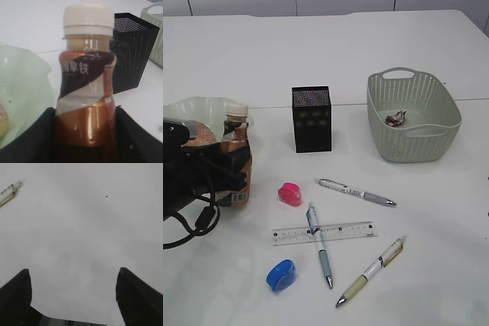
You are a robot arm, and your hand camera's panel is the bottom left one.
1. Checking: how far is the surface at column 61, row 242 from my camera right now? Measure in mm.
Close to 258 millimetres.
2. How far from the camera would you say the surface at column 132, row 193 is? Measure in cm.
It's about 23.8 centimetres away.
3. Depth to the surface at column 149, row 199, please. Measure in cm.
Estimated at 23.9 centimetres.
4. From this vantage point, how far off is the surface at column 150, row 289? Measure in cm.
Roughly 9.0 centimetres.
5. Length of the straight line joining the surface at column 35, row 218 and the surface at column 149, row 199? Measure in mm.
I get 168 millimetres.
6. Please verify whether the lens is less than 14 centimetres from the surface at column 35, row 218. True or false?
False.
